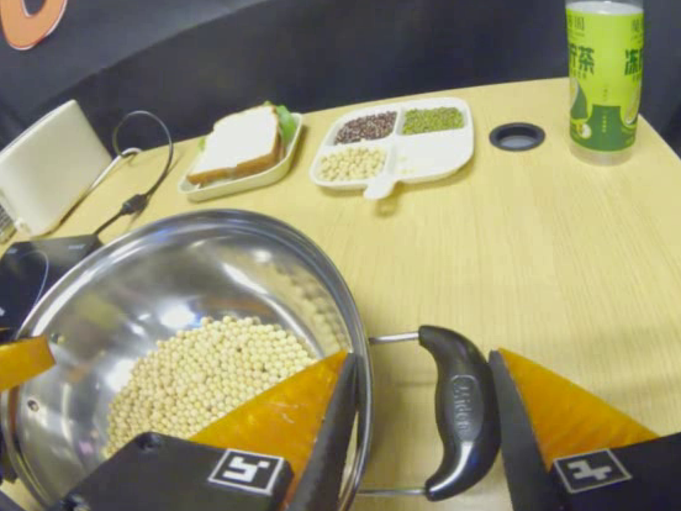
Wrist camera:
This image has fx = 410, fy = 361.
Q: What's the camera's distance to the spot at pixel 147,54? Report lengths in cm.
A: 58.9
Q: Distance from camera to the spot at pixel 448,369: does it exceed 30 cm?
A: No.
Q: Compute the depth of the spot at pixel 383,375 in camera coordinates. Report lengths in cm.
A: 21.9
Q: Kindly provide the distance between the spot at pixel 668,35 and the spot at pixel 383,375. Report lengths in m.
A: 0.683
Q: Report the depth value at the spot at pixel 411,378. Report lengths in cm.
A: 21.2
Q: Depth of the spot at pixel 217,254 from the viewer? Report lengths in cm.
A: 27.2
